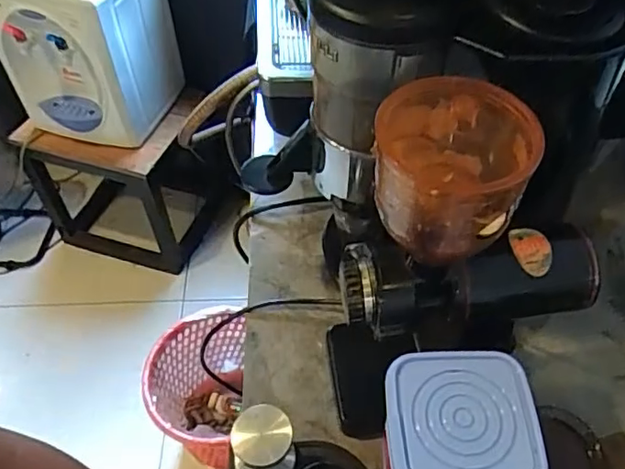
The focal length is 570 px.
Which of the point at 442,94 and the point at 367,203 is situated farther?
the point at 367,203

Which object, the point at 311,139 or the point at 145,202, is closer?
the point at 311,139

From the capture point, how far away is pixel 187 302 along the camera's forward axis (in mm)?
1757

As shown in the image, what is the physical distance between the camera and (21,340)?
162.1 centimetres

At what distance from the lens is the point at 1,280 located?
1.769 m

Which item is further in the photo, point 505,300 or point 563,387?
point 563,387

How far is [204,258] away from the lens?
1857 mm

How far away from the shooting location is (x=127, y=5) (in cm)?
131.2

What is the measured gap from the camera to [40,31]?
128.2 centimetres

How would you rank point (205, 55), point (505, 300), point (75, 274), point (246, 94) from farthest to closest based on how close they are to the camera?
1. point (75, 274)
2. point (205, 55)
3. point (246, 94)
4. point (505, 300)

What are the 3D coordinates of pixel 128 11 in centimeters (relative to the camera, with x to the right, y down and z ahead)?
(-40.8, -49.6, 132.0)

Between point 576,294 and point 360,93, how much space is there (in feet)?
0.889

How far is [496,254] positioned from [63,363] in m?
1.424

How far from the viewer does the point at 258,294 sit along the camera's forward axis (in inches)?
27.31

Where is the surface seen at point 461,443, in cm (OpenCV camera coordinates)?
(10.3, 14.5, 39.0)

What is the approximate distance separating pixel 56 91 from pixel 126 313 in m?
0.659

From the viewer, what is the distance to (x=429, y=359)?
16.83 inches

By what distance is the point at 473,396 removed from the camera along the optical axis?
1.333 ft

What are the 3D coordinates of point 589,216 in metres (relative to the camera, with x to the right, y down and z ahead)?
(0.410, -0.027, 0.818)

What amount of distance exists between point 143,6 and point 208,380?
0.916 metres

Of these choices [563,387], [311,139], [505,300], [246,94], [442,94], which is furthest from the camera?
[246,94]

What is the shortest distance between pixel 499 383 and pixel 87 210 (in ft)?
5.708

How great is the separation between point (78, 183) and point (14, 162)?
0.207m
